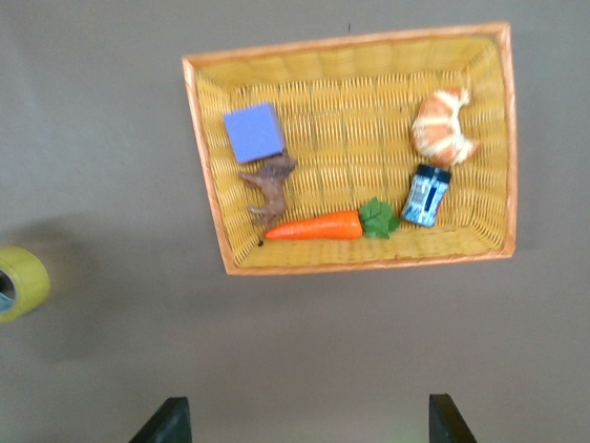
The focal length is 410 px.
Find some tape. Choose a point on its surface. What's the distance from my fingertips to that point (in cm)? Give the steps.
Where the fingertips would meet: at (311, 401), depth: about 16.4 cm
Tape: at (18, 280), depth: about 59.0 cm
Ahead = object depth - fingertip depth = 59.0 - 16.4 = 42.6 cm
Right of the fingertips: about -45.8 cm
Down from the fingertips: about -2.0 cm
Total distance = sqrt(ahead^2 + right^2 + down^2) = sqrt(42.6^2 + (-45.8)^2 + (-2.0)^2) = 62.6 cm
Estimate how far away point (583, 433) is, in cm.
66.5
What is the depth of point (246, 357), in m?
0.656
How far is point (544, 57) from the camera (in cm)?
53.0
